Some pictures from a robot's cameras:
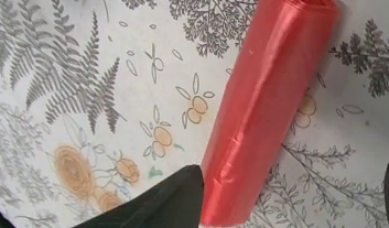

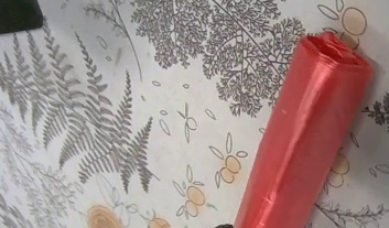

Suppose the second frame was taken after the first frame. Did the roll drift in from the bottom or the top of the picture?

The top.

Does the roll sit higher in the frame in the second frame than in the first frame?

No.

